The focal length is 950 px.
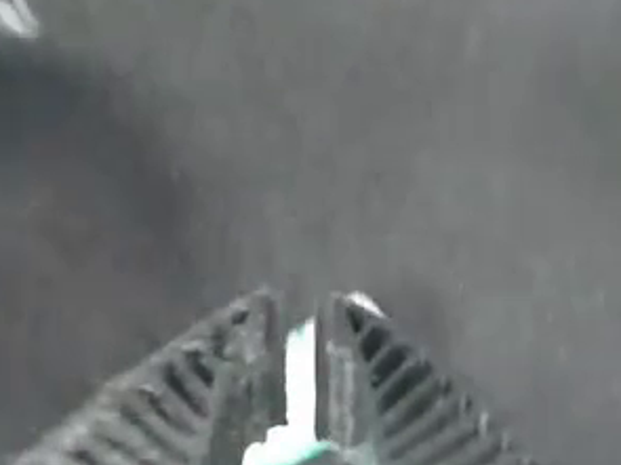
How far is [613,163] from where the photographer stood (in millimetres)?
189

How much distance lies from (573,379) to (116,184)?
0.106m

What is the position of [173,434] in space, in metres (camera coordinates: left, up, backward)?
(0.015, -0.023, -0.109)

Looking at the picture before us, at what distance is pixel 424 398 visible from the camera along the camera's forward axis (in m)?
0.113

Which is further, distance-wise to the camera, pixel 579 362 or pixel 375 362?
pixel 579 362

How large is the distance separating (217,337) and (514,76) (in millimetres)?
95

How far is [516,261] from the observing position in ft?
0.642

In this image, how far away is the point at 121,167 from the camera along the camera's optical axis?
20.8 centimetres

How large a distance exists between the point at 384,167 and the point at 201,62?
45mm

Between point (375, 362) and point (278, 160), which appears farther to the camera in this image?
point (278, 160)

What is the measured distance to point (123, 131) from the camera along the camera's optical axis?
0.676ft

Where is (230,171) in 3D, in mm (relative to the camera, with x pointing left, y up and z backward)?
(17, 13, -203)

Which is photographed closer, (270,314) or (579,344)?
(270,314)

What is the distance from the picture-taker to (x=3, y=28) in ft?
0.681

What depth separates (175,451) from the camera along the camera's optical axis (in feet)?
0.348

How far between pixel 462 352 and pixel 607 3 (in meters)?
0.077

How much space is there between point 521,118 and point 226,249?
0.068 meters

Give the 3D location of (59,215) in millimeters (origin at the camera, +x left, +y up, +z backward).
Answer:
(55, 4, -212)

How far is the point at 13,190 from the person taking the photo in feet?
0.699

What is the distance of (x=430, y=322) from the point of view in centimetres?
20.1

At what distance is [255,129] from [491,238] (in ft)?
0.179
